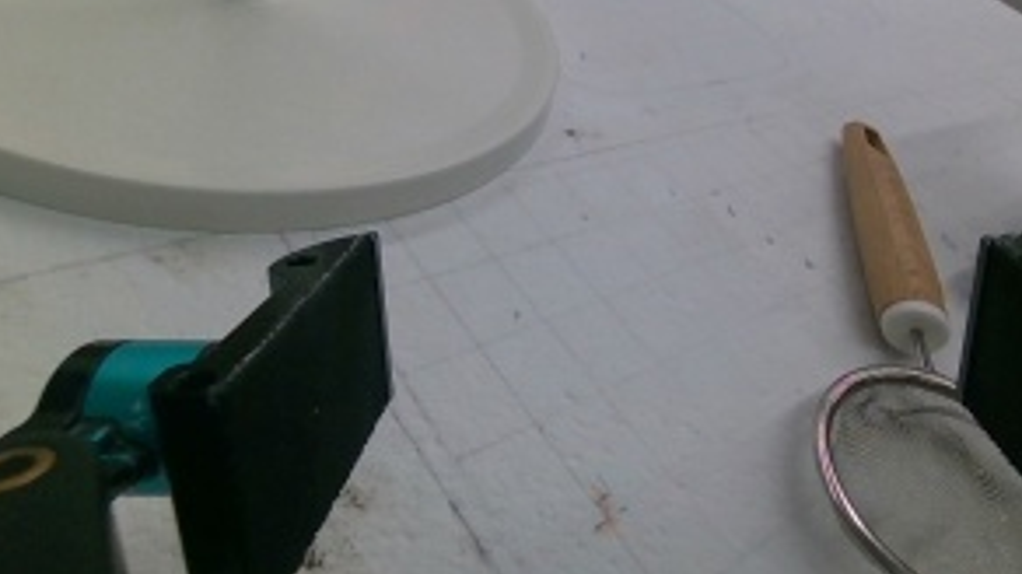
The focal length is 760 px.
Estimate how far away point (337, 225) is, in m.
0.19
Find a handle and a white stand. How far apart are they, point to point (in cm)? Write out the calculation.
Handle: at (897, 264), depth ≈ 23.2 cm
White stand: at (134, 96), depth ≈ 18.9 cm
Gap across the image ≈ 21.2 cm
Depth gap = 23.2 - 18.9 = 4.3 cm
Straight-line distance = √(gap across the image² + depth gap²) = √(21.2² + 4.3²) = 21.6 cm
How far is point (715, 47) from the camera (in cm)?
35.3
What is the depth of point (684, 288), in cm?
21.7
